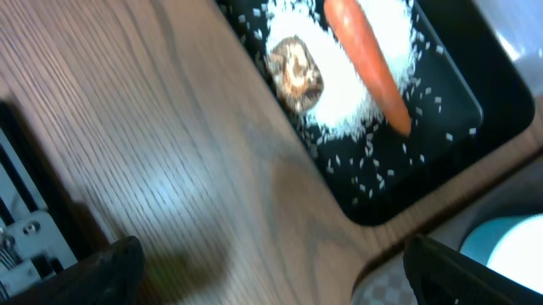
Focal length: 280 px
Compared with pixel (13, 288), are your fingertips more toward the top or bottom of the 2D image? top
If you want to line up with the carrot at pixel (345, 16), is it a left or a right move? right
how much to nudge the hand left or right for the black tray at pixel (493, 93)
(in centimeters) 19.8 to the right
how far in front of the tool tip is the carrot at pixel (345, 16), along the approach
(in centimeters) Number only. 18.4
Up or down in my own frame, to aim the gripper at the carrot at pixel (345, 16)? up
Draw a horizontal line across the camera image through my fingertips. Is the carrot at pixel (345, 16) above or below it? above
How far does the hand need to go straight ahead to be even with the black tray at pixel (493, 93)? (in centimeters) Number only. 17.4
